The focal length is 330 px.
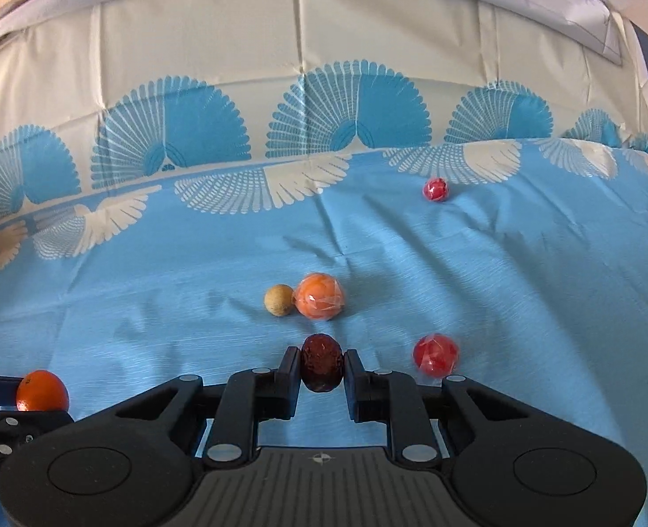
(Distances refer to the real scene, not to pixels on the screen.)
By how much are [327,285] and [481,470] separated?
0.672ft

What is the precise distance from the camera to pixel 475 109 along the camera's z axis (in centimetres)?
49.3

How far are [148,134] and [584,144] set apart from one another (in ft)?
2.653

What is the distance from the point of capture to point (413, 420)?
2.69 inches

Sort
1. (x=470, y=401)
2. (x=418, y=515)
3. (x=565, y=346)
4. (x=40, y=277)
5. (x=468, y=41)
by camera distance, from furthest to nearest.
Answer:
(x=468, y=41) → (x=40, y=277) → (x=565, y=346) → (x=470, y=401) → (x=418, y=515)

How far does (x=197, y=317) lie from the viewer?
26.7 cm

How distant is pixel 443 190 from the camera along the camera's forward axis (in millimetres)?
368

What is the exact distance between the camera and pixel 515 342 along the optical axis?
8.47 inches

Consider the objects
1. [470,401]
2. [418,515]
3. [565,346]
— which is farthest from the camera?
[565,346]

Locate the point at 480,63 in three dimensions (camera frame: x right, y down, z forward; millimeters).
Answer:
(272, -353, 455)

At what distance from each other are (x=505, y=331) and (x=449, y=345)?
0.199 ft

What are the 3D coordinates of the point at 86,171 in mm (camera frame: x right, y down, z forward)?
(-389, -157, 429)

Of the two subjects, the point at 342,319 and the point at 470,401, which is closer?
the point at 470,401

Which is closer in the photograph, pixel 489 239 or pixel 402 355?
pixel 402 355

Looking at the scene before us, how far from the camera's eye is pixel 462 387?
0.275ft

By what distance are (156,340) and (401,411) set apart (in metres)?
0.238

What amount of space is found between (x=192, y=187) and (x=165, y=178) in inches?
2.46

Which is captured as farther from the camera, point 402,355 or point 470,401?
point 402,355

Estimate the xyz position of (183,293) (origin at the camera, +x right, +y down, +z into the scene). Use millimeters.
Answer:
(-131, 27, 290)

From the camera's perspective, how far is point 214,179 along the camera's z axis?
1.509 ft

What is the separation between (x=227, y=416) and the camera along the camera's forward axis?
7.0 cm

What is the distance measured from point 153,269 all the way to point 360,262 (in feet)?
0.711

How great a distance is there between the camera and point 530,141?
1.583ft
